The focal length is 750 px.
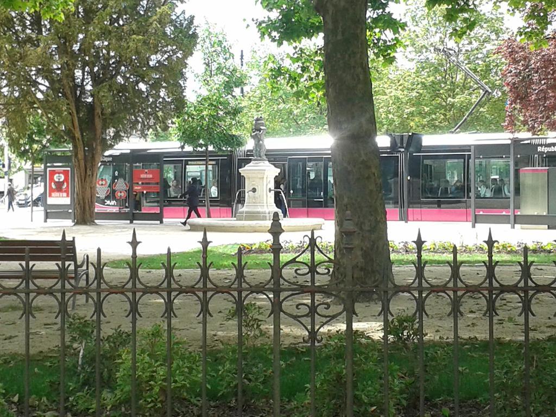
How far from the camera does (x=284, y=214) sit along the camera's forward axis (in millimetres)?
28812

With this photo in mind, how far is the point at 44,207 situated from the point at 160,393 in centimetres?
2950

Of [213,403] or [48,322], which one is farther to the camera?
[48,322]

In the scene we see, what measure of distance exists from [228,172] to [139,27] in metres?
8.44

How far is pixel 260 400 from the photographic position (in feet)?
15.7

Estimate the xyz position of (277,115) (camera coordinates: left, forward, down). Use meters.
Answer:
(0.06, 53.22, -6.54)

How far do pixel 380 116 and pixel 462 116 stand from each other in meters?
4.88

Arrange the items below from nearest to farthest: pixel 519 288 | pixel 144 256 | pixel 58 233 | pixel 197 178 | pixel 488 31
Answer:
pixel 519 288
pixel 144 256
pixel 58 233
pixel 197 178
pixel 488 31

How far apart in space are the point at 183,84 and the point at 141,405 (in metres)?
25.8

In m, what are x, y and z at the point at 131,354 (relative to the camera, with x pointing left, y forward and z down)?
(0.87, 4.48, 0.87)

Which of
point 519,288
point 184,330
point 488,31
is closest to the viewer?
point 519,288

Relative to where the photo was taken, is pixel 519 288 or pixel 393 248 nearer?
pixel 519 288

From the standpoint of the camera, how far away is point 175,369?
4492 millimetres

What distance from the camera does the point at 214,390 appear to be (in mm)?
5152

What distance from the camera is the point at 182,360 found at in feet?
15.3

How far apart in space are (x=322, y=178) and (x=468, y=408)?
26.9 metres

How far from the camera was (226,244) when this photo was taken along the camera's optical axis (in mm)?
18344

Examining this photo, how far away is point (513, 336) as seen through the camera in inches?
282

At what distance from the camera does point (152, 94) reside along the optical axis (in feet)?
92.5

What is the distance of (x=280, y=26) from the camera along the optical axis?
1547cm

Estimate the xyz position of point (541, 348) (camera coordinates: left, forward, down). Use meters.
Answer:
(-1.60, 4.58, 0.85)

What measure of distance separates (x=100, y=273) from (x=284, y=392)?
1654 mm

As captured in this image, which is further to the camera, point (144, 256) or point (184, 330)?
point (144, 256)
